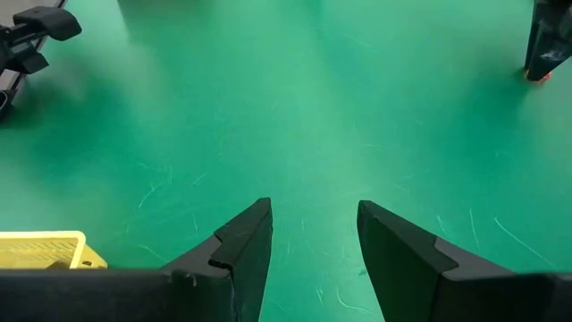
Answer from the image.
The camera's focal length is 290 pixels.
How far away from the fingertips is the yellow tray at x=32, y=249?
Roughly 10 in.
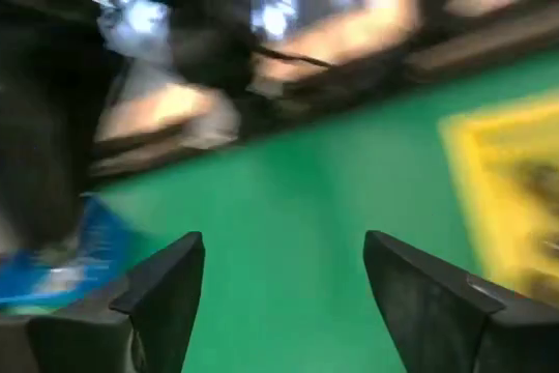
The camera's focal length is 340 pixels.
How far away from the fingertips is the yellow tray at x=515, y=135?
Roughly 7 in.
